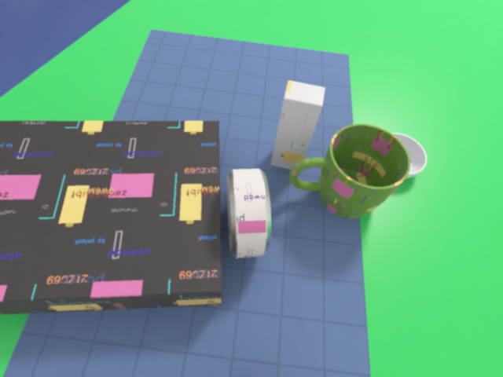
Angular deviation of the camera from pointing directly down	31 deg
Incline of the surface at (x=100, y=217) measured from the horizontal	0 deg
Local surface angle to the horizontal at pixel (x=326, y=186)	85 deg
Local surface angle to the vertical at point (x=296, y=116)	0 deg
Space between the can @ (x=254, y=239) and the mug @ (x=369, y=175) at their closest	3.1 cm
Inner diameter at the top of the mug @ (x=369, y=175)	7.5 cm
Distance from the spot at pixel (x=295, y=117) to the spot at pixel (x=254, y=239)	13.0 cm
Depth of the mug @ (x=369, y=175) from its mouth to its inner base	7.0 cm
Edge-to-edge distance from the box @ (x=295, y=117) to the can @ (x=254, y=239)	4.9 cm
